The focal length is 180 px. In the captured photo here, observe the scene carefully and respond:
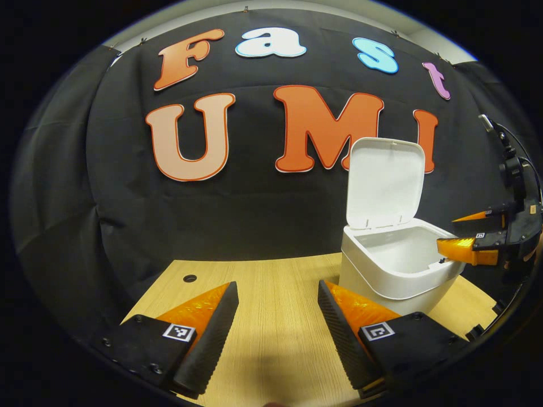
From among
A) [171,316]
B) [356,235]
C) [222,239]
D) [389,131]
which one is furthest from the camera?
[222,239]

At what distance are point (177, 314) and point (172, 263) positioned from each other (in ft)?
2.700

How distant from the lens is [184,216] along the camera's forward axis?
648mm

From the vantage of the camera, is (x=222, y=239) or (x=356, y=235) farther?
(x=222, y=239)

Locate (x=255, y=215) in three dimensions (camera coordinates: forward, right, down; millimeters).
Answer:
(662, -59, 48)

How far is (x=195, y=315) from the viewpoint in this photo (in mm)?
81

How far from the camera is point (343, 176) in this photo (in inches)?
23.82

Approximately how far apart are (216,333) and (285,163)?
56.0 cm

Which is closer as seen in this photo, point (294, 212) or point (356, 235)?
point (356, 235)

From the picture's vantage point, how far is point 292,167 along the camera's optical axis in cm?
58.5

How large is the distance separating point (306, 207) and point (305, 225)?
0.290 ft

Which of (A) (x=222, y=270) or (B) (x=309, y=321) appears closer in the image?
(B) (x=309, y=321)

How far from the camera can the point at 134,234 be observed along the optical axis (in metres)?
0.557

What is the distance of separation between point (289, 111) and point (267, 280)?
0.693 meters

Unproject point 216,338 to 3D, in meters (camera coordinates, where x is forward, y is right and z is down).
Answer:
(0.071, -0.032, 0.086)

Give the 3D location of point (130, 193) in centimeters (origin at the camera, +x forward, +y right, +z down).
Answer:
(52.5, -52.4, -4.7)

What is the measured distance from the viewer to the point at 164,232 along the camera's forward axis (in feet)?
2.198

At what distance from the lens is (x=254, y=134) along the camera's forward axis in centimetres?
53.0

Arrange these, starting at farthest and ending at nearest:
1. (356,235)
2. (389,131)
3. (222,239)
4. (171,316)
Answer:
(222,239) > (389,131) > (356,235) > (171,316)

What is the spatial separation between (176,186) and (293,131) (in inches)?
18.18

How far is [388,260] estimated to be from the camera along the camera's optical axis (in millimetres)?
391

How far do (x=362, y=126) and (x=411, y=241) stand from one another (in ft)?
1.456

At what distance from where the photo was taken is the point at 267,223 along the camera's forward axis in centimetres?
68.0
